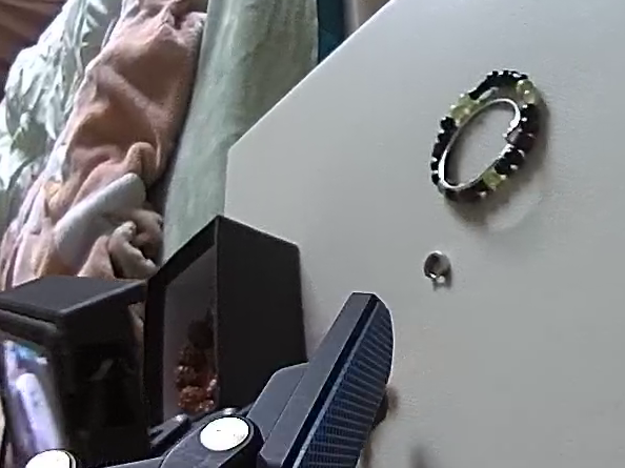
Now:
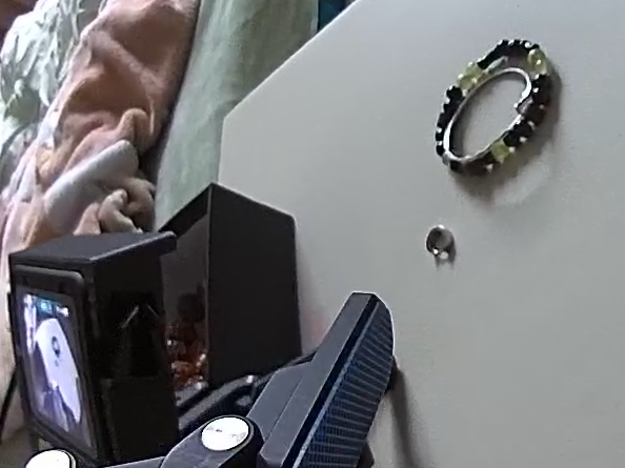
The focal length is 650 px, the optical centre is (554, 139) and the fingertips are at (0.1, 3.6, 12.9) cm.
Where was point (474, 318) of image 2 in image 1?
[472, 335]
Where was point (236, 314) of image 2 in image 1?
[243, 342]
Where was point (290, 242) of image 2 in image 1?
[296, 270]
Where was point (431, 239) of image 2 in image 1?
[429, 264]
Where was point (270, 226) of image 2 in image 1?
[276, 255]
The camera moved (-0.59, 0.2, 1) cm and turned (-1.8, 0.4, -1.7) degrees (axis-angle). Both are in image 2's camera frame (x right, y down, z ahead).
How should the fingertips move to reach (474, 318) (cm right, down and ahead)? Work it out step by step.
Match in image 1: (472, 335)
Lens distortion: too large to triangulate
Depth by eye ≈ 25.7 cm
Right of the camera ≈ -3.3 cm
Down from the camera ≈ 7.3 cm
Offset = (right, down, depth) - fingertips = (-3.3, 7.3, 25.7) - (0.1, 3.6, 12.9) = (-3.4, 3.7, 12.8) cm
Would closing now pinch that exact spot? no
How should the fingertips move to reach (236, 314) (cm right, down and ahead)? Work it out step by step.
Match in image 1: (243, 342)
Lens distortion: too large to triangulate
Depth by eye ≈ 28.7 cm
Right of the camera ≈ -15.8 cm
Down from the camera ≈ 8.7 cm
Offset = (right, down, depth) - fingertips = (-15.8, 8.7, 28.7) - (0.1, 3.6, 12.9) = (-15.9, 5.1, 15.8) cm
Would closing now pinch that exact spot? no
